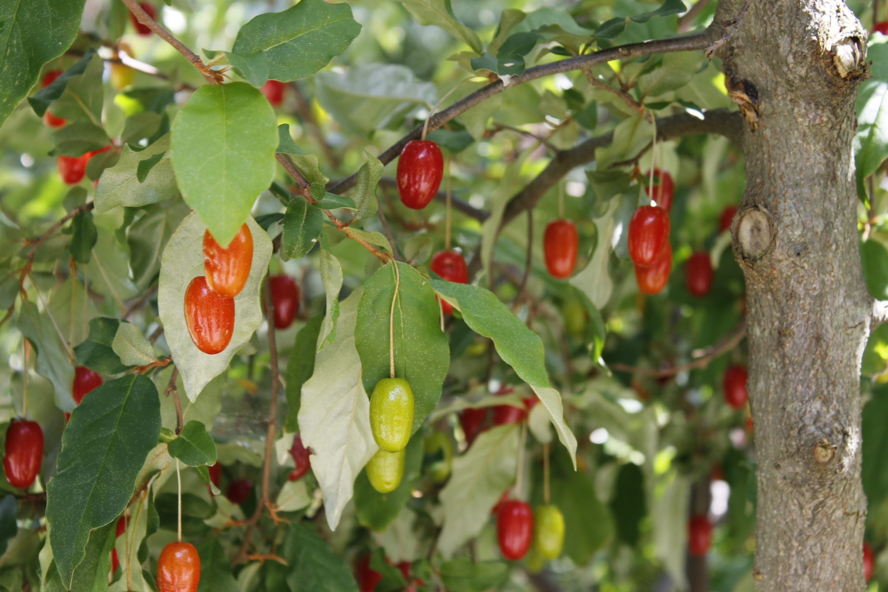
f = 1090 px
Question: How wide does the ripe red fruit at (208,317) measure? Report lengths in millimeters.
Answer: The real-world width of the ripe red fruit at (208,317) is close to 12 mm.

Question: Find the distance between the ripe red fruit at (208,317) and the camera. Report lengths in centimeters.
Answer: The distance between the lens and the ripe red fruit at (208,317) is 26.0 cm.

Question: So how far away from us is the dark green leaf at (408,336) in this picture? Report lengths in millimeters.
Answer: The estimated depth of the dark green leaf at (408,336) from the camera is 274 mm.

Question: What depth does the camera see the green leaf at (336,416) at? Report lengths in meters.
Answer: In camera coordinates, the green leaf at (336,416) has a depth of 0.298 m.

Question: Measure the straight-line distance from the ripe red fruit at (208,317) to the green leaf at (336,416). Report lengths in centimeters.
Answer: A straight line from the ripe red fruit at (208,317) to the green leaf at (336,416) would be 5.4 cm long.

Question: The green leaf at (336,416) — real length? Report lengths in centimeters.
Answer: Based on the photo, the length of the green leaf at (336,416) is estimated at 6.2 cm.

